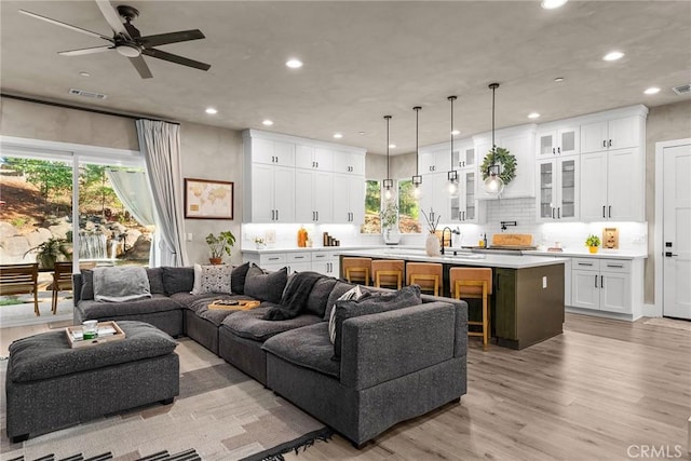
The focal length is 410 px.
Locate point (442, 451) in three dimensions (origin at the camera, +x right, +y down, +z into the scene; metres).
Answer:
(0.56, 1.29, 2.40)

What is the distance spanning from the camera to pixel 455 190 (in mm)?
5715

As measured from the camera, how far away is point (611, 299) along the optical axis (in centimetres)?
588

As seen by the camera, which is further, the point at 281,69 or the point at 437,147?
the point at 437,147

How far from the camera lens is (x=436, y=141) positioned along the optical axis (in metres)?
8.39

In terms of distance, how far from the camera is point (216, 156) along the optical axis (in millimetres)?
7117

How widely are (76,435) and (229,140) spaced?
550cm

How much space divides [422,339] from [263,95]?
12.9ft

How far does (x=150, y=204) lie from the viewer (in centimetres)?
652

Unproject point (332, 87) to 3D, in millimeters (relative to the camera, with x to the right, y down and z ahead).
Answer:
(-167, -1761, 5098)

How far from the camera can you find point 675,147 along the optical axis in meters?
5.79

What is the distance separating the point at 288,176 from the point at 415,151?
3182mm

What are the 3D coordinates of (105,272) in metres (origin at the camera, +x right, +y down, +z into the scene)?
(-2.85, 0.50, 4.89)

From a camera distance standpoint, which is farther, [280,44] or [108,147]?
[108,147]

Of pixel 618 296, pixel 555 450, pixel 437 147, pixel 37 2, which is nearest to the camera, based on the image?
pixel 555 450

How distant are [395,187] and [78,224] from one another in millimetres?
6413

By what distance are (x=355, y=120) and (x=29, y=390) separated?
5.39 meters

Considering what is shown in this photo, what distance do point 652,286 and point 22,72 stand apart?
8.61 metres

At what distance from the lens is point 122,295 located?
482 centimetres

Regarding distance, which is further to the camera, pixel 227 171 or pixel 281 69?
pixel 227 171

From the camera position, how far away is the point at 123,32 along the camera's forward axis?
120 inches

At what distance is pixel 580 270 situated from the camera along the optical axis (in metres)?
6.20

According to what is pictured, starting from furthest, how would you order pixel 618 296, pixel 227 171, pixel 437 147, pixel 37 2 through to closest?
pixel 437 147, pixel 227 171, pixel 618 296, pixel 37 2
